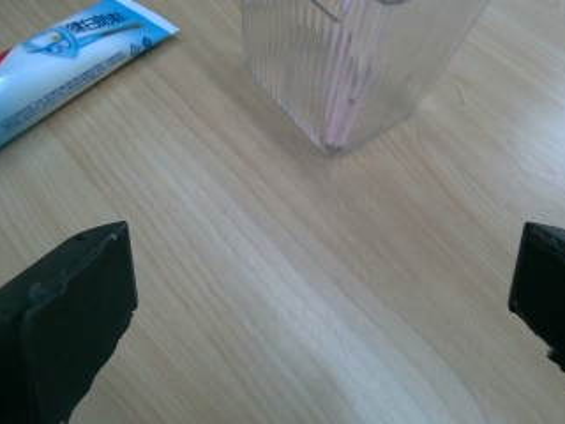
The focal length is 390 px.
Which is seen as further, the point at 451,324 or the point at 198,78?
the point at 198,78

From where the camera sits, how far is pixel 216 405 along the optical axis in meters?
0.168

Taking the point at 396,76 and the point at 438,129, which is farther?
the point at 438,129

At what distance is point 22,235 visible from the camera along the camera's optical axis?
197mm

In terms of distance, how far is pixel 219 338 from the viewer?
7.14 inches

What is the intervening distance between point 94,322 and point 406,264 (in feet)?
0.560

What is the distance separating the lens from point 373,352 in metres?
0.184

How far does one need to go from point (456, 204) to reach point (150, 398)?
0.631ft

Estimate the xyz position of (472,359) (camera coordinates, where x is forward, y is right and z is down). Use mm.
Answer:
(186, 93, 72)

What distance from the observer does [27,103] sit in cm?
21.3

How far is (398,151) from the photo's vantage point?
24.2 cm

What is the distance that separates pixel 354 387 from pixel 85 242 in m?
0.144

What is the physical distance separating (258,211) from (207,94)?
92 millimetres

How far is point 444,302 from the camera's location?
0.650ft

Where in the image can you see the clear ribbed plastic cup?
[355,62]

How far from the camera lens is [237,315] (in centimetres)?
18.7

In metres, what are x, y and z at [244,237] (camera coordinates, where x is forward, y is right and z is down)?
(0.206, -0.020, 0.014)

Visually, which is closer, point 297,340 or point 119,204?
point 297,340
